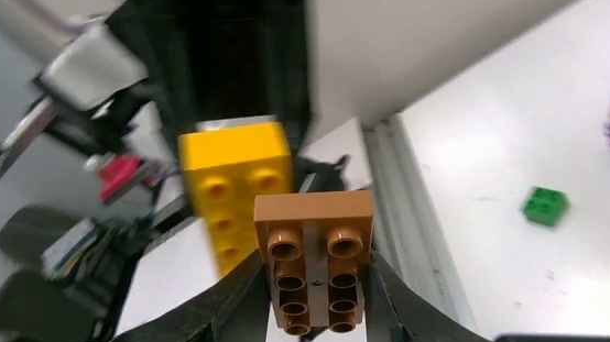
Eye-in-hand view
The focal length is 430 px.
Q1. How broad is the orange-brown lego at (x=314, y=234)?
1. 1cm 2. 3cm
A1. 2. 3cm

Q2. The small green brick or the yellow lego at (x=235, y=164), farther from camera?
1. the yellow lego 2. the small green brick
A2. 2. the small green brick

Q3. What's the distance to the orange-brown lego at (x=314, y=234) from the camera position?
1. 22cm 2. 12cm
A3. 2. 12cm

